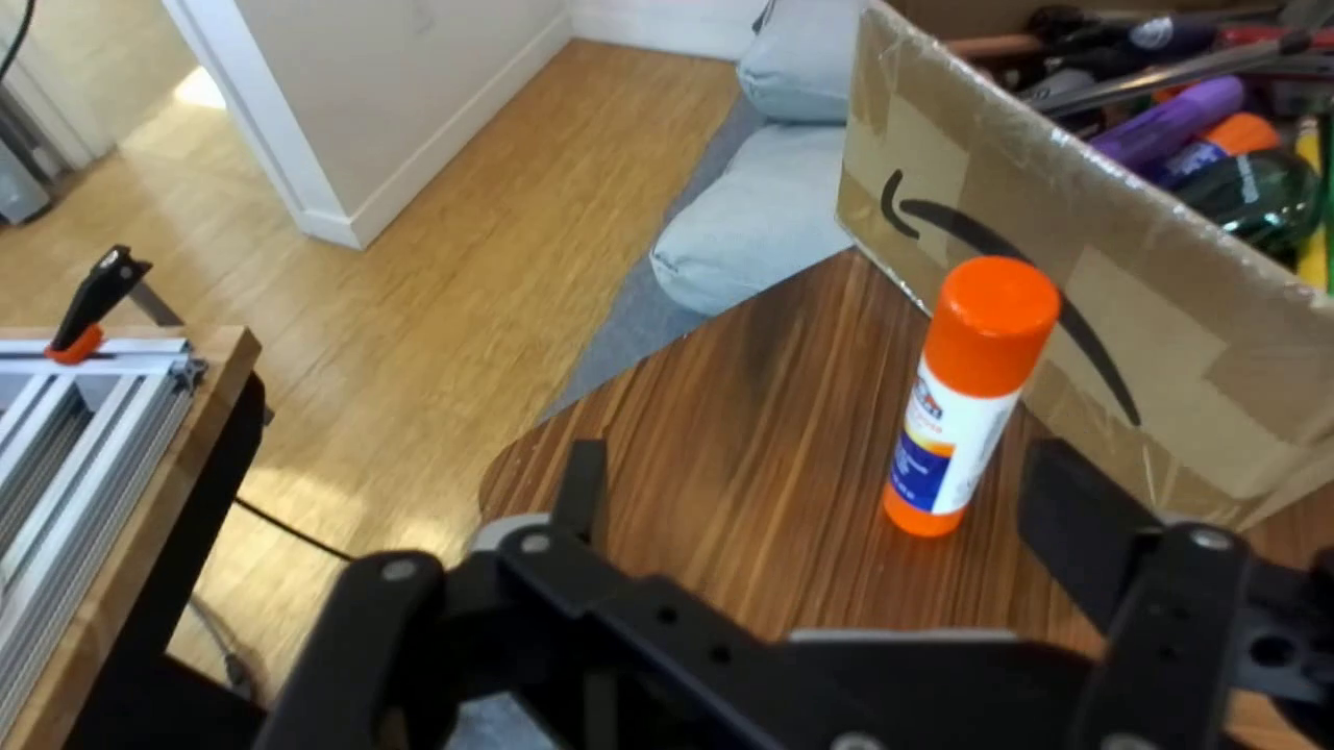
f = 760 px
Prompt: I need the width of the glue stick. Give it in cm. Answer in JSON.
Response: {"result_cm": 2.5}

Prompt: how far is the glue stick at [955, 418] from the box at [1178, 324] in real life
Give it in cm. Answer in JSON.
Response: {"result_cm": 6.8}

